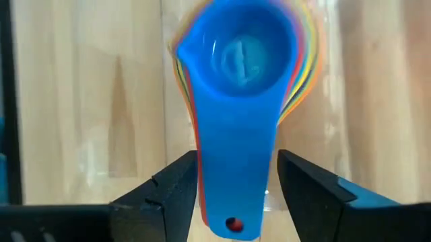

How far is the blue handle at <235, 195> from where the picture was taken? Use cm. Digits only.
10.6

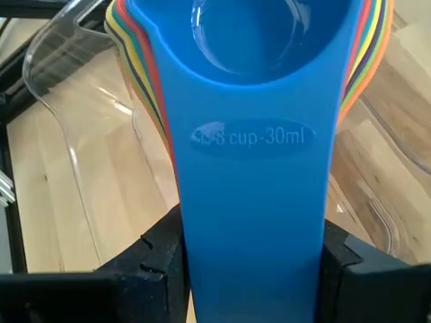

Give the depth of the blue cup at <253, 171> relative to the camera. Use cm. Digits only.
6.9

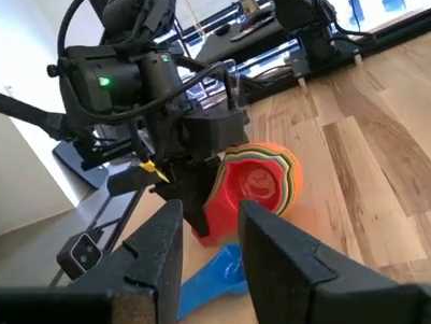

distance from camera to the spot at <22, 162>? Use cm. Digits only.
299.4

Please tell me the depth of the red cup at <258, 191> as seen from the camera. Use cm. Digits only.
36.5

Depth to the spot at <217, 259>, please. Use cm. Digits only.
34.5

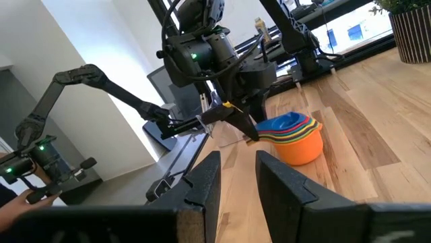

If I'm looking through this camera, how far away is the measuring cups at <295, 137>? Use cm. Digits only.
34.4

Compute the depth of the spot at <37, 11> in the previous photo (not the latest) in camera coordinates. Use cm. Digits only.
317.9

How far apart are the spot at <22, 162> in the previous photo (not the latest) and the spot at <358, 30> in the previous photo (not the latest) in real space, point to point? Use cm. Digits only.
301.9

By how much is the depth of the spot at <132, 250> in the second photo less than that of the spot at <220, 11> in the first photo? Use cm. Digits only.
3.0

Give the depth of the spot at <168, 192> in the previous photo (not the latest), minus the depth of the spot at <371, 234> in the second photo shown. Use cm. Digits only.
17.6

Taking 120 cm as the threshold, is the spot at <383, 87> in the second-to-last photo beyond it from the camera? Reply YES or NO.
NO.

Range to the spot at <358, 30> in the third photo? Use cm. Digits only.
80.5

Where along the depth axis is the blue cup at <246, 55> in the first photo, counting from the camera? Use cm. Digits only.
10.1

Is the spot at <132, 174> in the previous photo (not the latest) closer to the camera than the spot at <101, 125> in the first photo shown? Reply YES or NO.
NO.

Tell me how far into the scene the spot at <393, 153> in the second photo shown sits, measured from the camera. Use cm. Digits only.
20.0

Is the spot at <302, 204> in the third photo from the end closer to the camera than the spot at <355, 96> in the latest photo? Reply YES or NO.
YES.

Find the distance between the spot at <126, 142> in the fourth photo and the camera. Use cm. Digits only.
321.0

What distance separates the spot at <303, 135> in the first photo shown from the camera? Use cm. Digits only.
17.3

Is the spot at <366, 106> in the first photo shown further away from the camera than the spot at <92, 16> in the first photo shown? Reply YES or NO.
NO.

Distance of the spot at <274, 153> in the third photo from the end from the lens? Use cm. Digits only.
6.7

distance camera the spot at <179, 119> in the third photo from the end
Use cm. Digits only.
6.8

